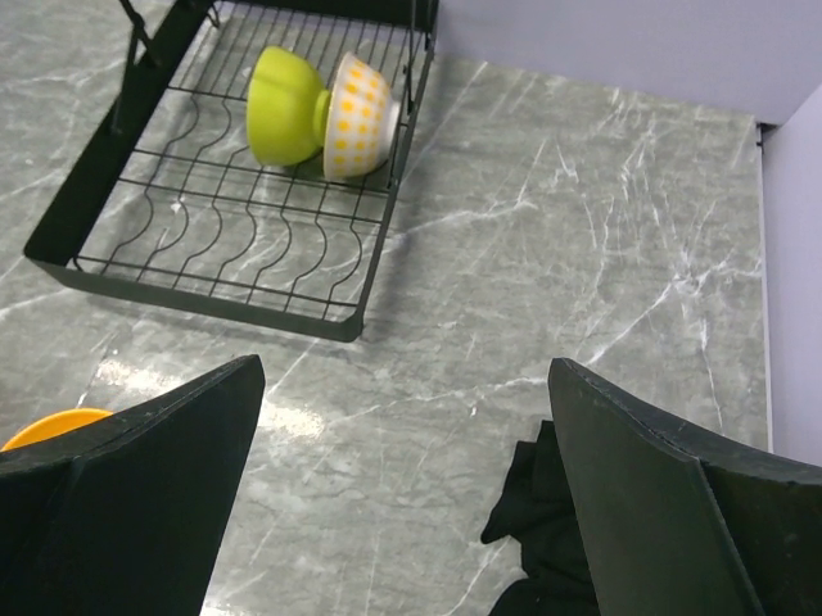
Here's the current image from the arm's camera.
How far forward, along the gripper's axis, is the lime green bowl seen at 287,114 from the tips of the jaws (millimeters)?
339 mm
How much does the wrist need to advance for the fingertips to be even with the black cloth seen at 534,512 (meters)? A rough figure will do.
0.04 m
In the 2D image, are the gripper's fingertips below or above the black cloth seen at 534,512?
above
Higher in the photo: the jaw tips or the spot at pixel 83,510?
the jaw tips
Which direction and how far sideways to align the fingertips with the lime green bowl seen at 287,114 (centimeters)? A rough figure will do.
left: 12 cm
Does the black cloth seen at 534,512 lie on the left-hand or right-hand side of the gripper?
right
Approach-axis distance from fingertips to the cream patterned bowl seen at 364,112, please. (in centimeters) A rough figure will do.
33 cm
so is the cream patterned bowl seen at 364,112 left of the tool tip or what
yes
